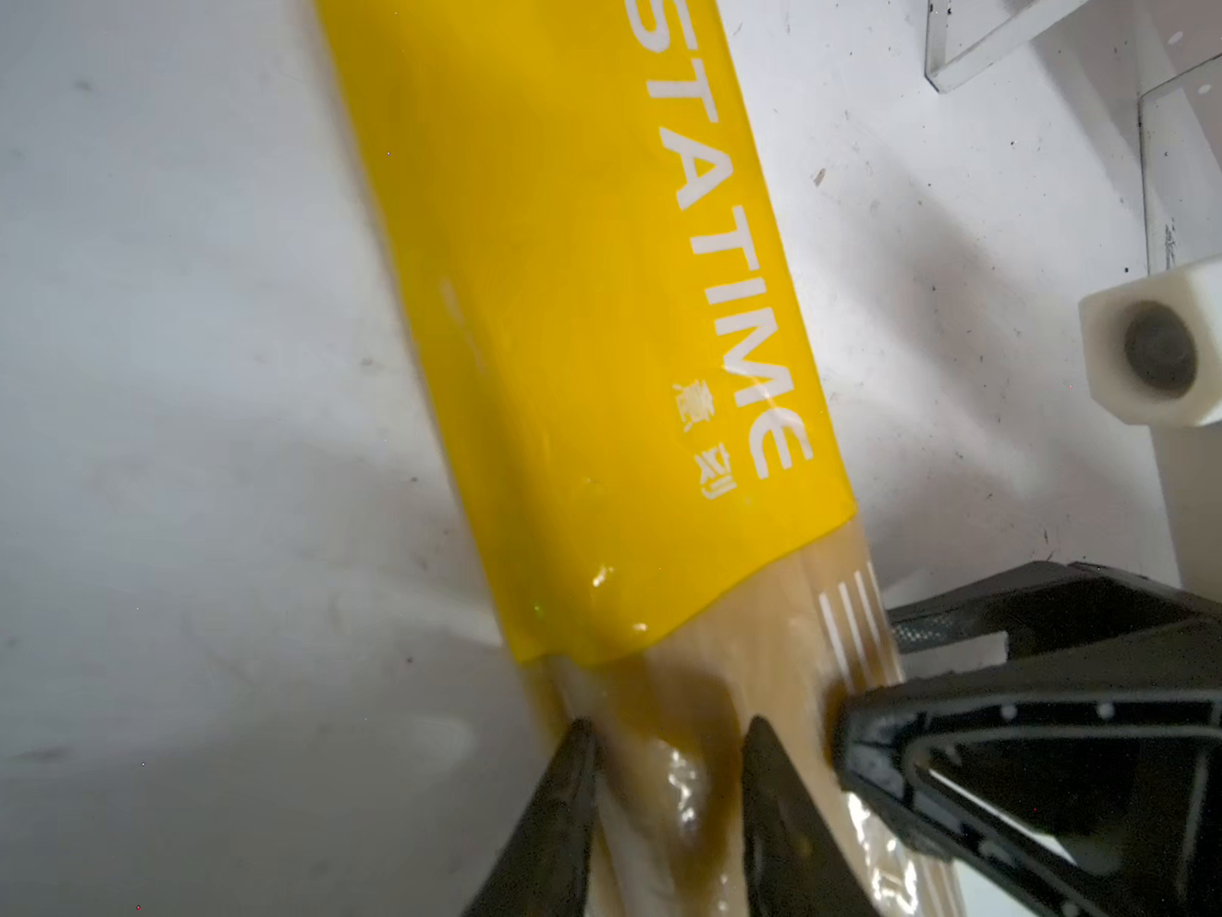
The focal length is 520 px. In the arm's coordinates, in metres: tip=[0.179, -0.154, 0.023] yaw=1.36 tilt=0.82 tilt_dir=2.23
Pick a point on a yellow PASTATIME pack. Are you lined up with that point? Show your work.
Yellow PASTATIME pack: at (554, 131)
Where the gripper would land if it went straight down: (661, 745)
Gap right in the picture ≈ -0.025 m
Gap up in the picture ≈ 0.101 m
Picture right, in the arm's axes = (cos(yaw), sin(yaw)) = (cos(1.36), sin(1.36)) = (0.209, 0.978)
Picture up, in the arm's axes = (-sin(yaw), cos(yaw)) = (-0.978, 0.209)
Move = gap right × picture right + gap up × picture up = -0.025 × (0.209, 0.978) + 0.101 × (-0.978, 0.209) = (-0.104, -0.003) m
Goal = tip + move = (0.179, -0.154) + (-0.104, -0.003) = (0.075, -0.157) m
Length of the move = √((-0.104)² + (-0.003)²) = 0.104 m
Lined up (within 0.02 m)? 0.104 ≥ 0.02, so no
